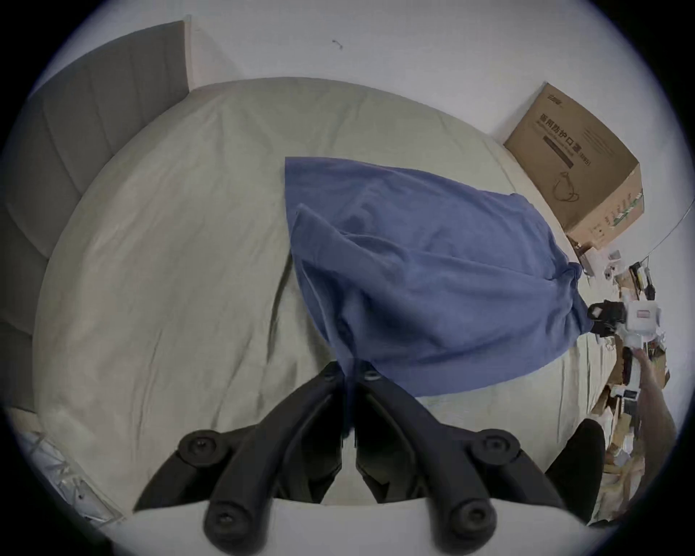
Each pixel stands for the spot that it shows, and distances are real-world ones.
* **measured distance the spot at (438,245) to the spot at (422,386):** 16cm
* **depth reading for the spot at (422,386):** 16cm
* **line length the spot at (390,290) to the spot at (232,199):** 21cm
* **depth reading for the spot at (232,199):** 21cm
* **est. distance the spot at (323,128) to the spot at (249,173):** 19cm
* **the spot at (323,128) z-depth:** 32cm
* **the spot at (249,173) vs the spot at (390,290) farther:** the spot at (249,173)
